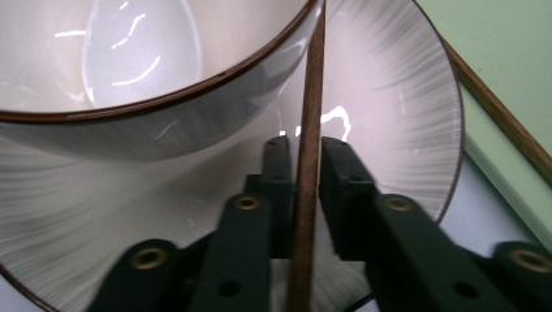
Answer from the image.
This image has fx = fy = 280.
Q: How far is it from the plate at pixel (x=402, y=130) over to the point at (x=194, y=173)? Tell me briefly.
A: Best guess: 91mm.
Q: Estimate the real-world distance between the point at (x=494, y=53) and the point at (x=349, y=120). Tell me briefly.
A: About 103mm apart.
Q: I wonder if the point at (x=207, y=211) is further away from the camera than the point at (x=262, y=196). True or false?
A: True.
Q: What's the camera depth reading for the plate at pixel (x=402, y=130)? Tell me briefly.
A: Somewhere near 122mm.
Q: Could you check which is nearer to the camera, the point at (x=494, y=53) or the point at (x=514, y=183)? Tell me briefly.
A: The point at (x=514, y=183) is closer.
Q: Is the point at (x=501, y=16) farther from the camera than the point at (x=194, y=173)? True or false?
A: True.
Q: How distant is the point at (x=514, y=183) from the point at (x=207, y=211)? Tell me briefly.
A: I get 140mm.
